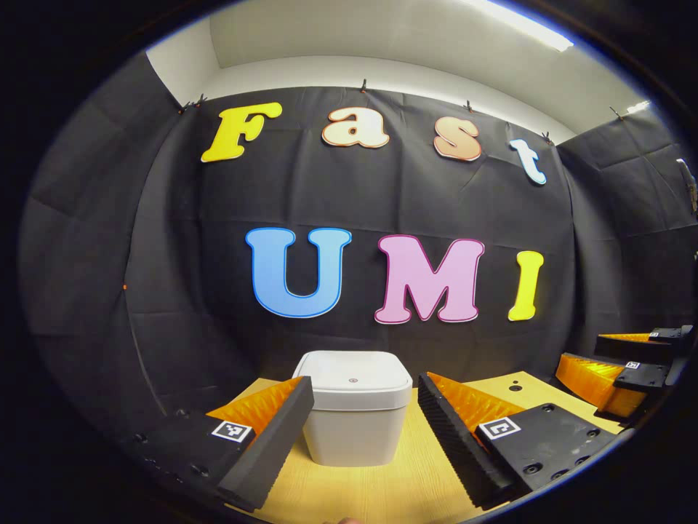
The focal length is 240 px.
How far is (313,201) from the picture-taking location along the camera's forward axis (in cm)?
70.0

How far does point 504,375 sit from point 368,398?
2.718 feet

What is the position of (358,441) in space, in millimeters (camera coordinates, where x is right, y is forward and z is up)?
(8, 299, -366)

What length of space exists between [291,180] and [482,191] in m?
0.657

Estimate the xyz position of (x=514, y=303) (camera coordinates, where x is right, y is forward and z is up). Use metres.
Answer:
(0.608, 0.688, -0.170)

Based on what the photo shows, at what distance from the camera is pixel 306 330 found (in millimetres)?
717

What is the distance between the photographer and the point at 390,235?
69.6 centimetres

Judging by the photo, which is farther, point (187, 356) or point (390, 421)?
point (187, 356)

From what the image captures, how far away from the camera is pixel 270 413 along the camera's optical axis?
0.282ft

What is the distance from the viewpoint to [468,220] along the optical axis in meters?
0.691

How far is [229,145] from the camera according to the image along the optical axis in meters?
0.684

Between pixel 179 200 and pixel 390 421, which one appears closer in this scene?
pixel 390 421

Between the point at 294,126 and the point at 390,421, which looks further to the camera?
the point at 294,126

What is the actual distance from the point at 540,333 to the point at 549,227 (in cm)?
51.1

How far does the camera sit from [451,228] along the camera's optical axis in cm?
69.2

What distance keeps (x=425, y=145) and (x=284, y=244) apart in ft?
2.031

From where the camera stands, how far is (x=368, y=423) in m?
0.300

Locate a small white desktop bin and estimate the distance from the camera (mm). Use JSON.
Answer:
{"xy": [356, 411], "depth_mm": 299}
